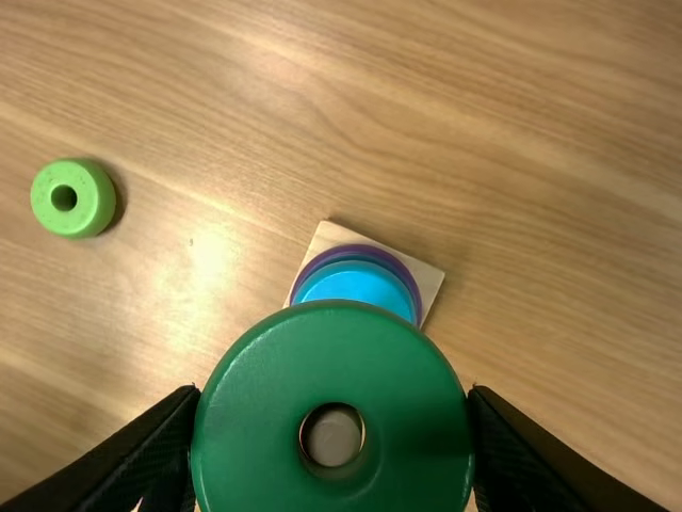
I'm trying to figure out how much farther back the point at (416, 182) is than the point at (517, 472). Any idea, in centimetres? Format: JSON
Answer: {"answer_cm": 19.8}
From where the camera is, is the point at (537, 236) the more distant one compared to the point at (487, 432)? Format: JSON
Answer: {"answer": true}
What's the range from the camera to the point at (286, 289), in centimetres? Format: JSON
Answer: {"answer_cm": 28.0}
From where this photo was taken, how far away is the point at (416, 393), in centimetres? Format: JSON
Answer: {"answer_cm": 8.4}
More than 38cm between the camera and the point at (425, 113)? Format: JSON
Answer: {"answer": false}
